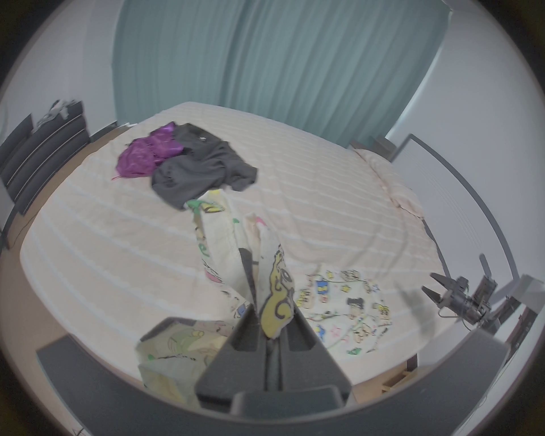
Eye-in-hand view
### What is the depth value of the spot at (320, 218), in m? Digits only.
0.469

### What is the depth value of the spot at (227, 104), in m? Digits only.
1.189

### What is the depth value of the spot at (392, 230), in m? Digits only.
0.571

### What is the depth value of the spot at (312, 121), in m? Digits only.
1.278

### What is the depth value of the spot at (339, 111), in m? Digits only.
1.171

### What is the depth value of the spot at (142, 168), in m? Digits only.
0.337

